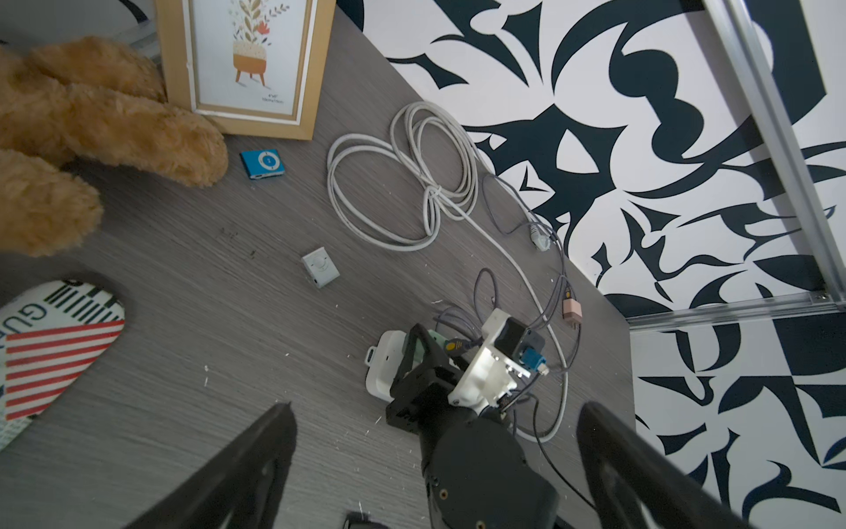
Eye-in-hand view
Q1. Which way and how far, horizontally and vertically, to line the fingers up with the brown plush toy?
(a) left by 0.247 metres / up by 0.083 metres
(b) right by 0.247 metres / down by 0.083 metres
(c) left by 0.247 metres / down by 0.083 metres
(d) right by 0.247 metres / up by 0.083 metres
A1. (a)

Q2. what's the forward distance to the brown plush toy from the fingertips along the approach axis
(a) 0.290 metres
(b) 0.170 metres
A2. (b)

